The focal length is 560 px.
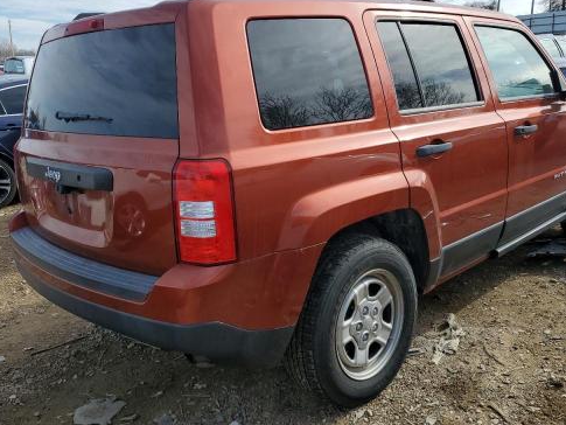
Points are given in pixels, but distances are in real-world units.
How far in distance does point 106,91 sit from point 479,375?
2.32 m

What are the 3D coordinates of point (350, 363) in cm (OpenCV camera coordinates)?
(32, 71, 265)

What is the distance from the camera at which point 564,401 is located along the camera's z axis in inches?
106

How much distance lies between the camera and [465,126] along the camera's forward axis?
3051 millimetres

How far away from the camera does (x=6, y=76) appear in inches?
295

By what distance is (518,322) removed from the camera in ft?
11.4

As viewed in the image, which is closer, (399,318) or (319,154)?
(319,154)

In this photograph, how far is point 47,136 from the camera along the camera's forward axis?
2768mm

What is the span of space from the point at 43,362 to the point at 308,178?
2089 mm

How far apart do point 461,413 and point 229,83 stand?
187 centimetres

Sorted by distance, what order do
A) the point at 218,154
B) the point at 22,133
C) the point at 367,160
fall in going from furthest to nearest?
the point at 22,133, the point at 367,160, the point at 218,154

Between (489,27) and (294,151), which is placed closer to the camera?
(294,151)

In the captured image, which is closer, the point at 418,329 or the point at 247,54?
the point at 247,54

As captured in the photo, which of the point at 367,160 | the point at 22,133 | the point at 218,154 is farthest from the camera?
the point at 22,133

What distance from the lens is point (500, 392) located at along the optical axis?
9.15ft

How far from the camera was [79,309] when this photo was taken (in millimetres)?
2481

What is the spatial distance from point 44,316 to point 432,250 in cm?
265

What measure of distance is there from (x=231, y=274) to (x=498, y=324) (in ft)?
6.93

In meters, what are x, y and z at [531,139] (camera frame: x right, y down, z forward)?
(1.62, -0.47, 3.59)

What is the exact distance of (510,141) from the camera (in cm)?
338

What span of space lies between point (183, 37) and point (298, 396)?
1.80 meters

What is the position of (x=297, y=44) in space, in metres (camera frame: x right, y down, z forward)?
(0.06, -0.72, 2.38)

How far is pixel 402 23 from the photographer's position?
2897 mm
